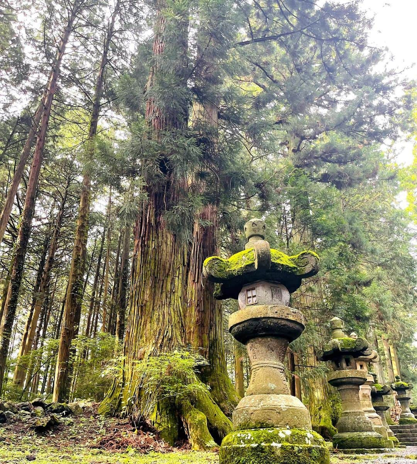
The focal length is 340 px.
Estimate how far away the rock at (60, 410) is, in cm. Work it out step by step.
Endpoints: (45, 409), (72, 412)
Actual span ≈ 36.0 cm
Apparent span = √((72 − 45)² + (412 − 409)²) = 27 px
Depth = focal length × actual span / apparent span = 340 × 36.0 / 27 = 453.3 cm
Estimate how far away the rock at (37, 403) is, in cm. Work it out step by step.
Endpoints: (30, 403), (45, 403)
Actual span ≈ 21.2 cm
Apparent span = 45 − 30 = 15 px
Depth = focal length × actual span / apparent span = 340 × 21.2 / 15 = 480.5 cm
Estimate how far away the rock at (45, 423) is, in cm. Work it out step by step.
Endpoints: (31, 430), (59, 419)
Actual span ≈ 33.4 cm
Apparent span = √((59 − 31)² + (430 − 419)²) = 30 px
Depth = focal length × actual span / apparent span = 340 × 33.4 / 30 = 378.5 cm
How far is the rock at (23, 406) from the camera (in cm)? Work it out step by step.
Endpoints: (16, 405), (31, 407)
Actual span ≈ 21.2 cm
Apparent span = √((31 − 16)² + (407 − 405)²) = 15 px
Depth = focal length × actual span / apparent span = 340 × 21.2 / 15 = 480.5 cm
